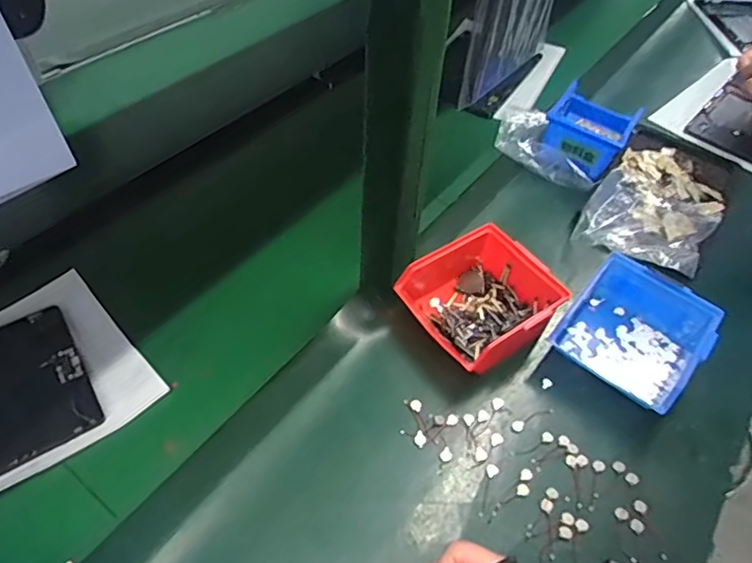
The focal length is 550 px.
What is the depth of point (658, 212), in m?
0.667
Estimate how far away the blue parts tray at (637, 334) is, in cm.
55.6
